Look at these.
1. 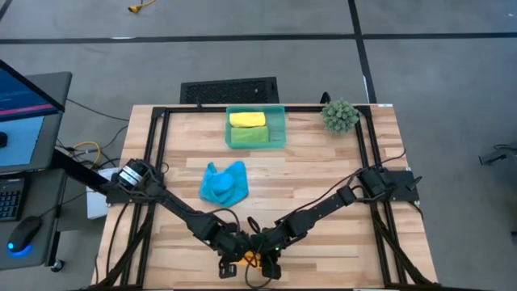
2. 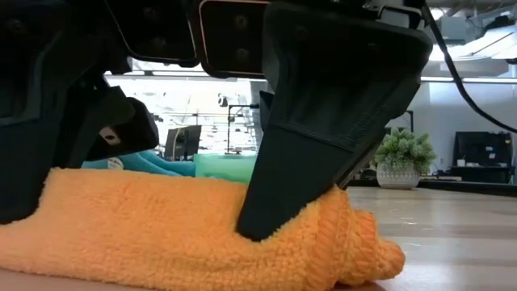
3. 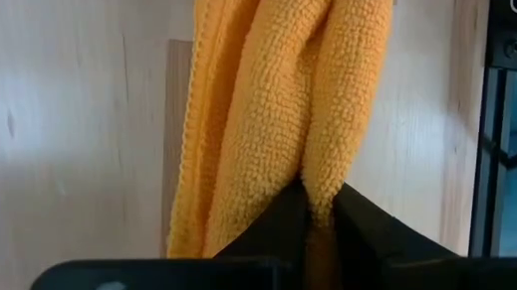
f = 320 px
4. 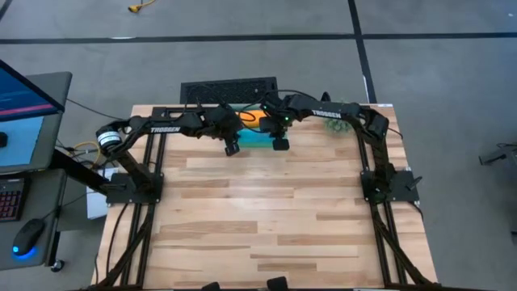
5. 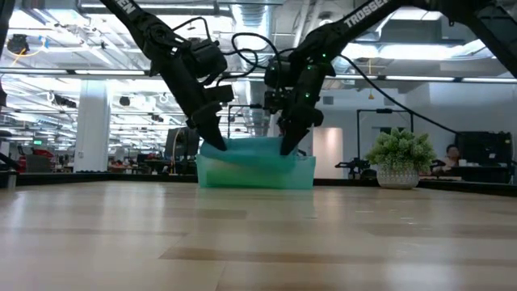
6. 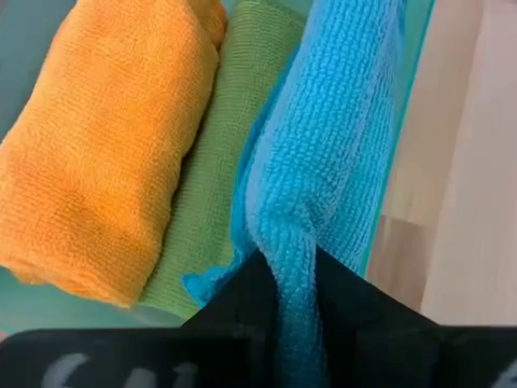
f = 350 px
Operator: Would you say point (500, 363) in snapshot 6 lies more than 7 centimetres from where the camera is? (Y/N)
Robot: N
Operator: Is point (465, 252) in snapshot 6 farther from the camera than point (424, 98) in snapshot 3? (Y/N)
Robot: Y
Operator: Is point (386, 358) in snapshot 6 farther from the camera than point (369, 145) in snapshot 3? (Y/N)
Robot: N
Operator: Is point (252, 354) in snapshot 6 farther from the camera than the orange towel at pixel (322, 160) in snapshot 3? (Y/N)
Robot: N
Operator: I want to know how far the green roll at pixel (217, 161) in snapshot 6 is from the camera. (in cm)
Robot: about 14.7 centimetres
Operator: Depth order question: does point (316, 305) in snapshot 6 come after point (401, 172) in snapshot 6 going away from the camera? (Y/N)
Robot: N
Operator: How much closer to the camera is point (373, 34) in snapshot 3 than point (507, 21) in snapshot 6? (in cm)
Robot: 10.9 centimetres
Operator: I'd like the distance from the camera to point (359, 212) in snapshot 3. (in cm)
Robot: about 7.8 centimetres
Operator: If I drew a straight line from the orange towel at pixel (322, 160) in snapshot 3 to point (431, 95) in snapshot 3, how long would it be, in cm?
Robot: about 5.0 centimetres
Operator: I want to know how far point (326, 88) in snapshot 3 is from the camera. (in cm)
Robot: about 9.4 centimetres
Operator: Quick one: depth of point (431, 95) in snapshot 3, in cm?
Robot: about 10.6 centimetres
